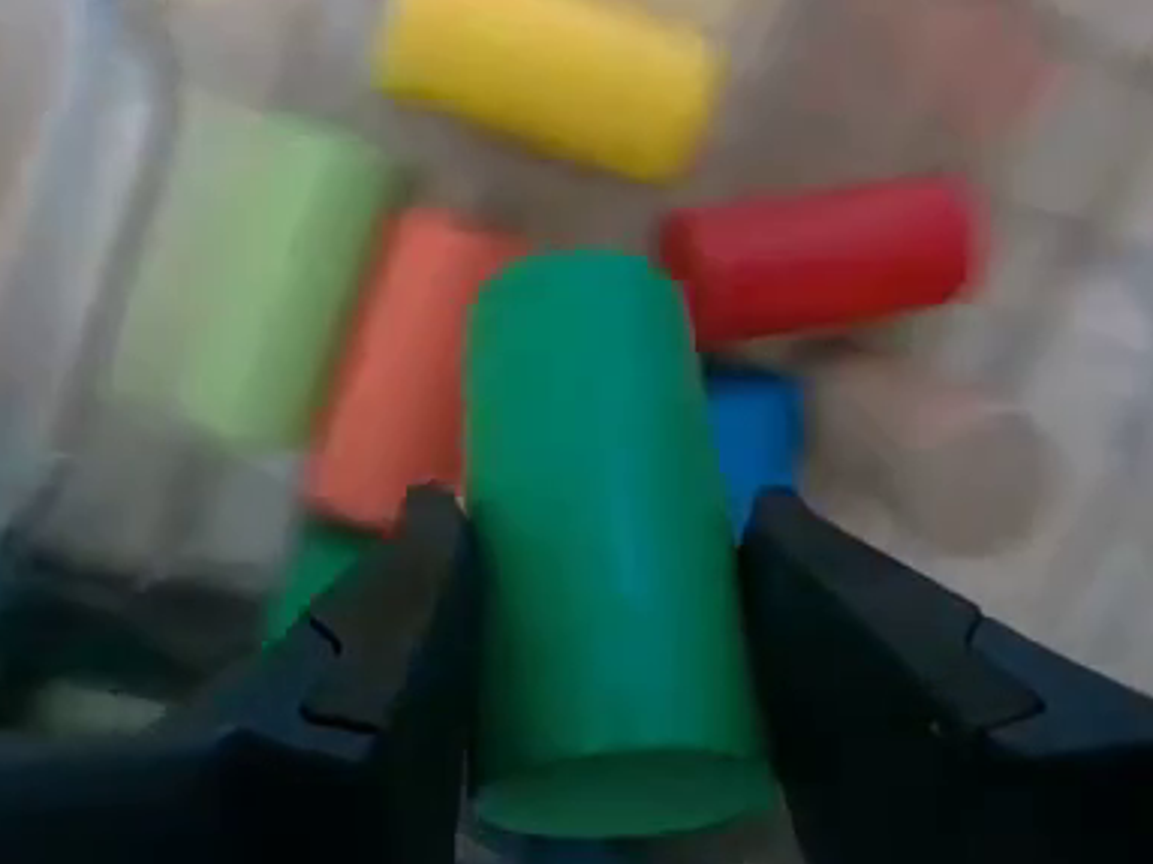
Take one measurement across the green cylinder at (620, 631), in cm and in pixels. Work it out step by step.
Actual size ≈ 6.5 cm
Endpoints: (607, 252), (628, 839)
Size in the image = √((628 − 607)² + (839 − 252)²) = 587 px
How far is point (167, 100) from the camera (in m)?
0.195
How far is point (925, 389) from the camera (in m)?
0.202
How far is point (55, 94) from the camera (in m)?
0.191
